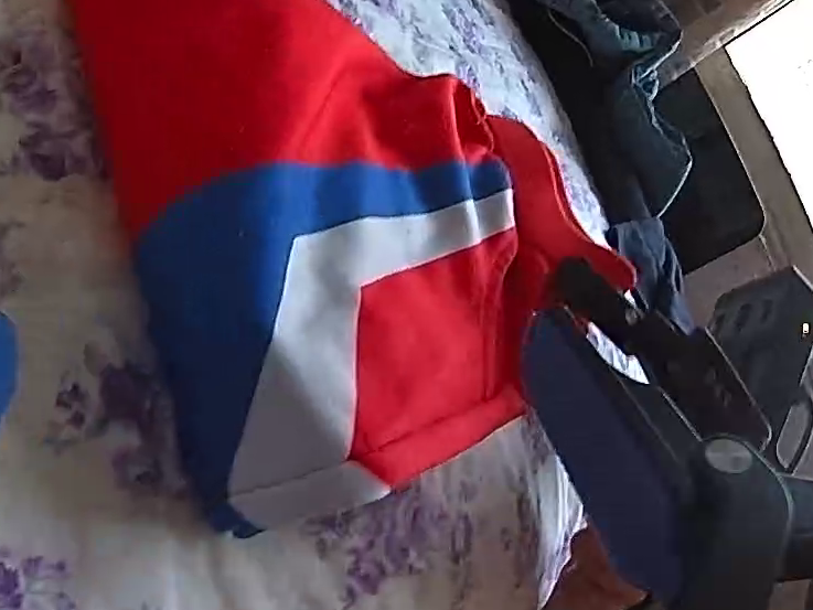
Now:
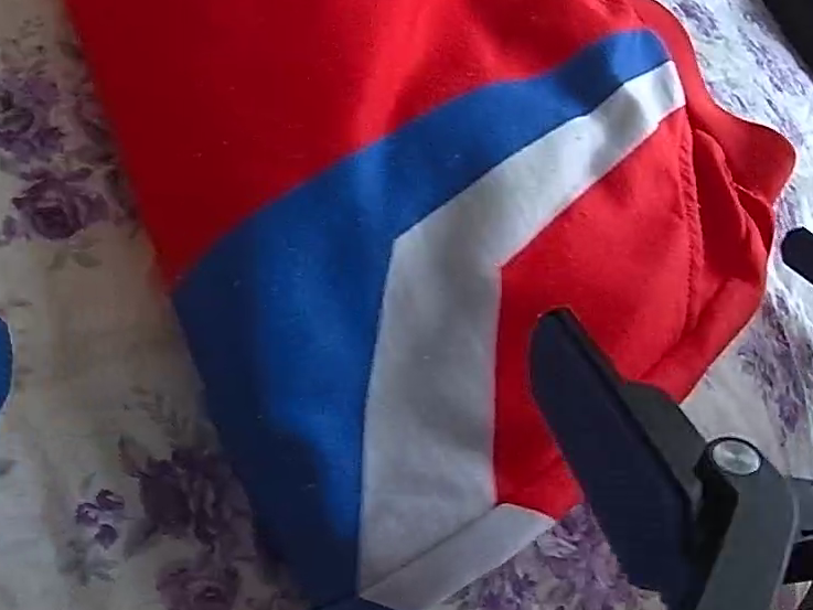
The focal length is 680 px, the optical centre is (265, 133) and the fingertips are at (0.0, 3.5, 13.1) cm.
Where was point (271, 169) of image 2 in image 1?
[205, 164]
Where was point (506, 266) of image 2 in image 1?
[364, 288]
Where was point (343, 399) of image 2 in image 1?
[251, 349]
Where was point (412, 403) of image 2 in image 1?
[296, 366]
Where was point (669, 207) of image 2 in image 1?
[480, 298]
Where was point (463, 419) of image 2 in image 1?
[332, 389]
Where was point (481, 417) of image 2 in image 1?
[346, 391]
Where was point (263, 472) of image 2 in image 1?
[186, 390]
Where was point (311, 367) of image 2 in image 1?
[230, 320]
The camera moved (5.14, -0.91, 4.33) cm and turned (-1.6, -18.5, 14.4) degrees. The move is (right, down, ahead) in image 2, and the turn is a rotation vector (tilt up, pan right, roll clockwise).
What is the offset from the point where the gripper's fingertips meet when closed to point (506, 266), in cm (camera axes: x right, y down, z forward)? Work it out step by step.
In image 1: (364, 288)
Lens distortion: small
Corrected for the turn = (364, 288) rotated by (1.6, 18.5, -14.4) degrees = (644, 223)
Shift in x = 644 - 506 = 138 px
Pixels from centre = 644 - 265 = 379 px
Depth = (focal length × move right - pixels from centre × move ahead) / shift = (680 × 5.14 - 379 × 4.33) / 138 = (3495.2 - 1641.07) / 138 = 1854.13 / 138 = 13.4 cm
Right of the camera ≈ 5.1 cm
Down from the camera ≈ 2.8 cm
From the fingertips = (right, down, depth) - fingertips = (5.1, 2.8, 13.4) - (0.0, 3.5, 13.1) = (5.1, -0.7, 0.3) cm
Is that point where the fingertips would close? no
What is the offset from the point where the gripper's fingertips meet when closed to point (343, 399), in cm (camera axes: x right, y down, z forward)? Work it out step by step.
In image 1: (251, 349)
Lens distortion: significant, but it mostly cancels in the depth
Corrected for the turn = (251, 349) rotated by (1.6, 18.5, -14.4) degrees = (530, 309)
Shift in x = 530 - 343 = 187 px
Pixels from centre = 530 - 265 = 265 px
Depth = (focal length × move right - pixels from centre × move ahead) / shift = (680 × 5.14 - 265 × 4.33) / 187 = (3495.2 - 1147.45) / 187 = 2347.75 / 187 = 12.6 cm
Right of the camera ≈ 1.5 cm
Down from the camera ≈ 5.2 cm
From the fingertips = (right, down, depth) - fingertips = (1.5, 5.2, 12.6) - (0.0, 3.5, 13.1) = (1.5, 1.7, -0.5) cm
Is that point where the fingertips would close? maybe
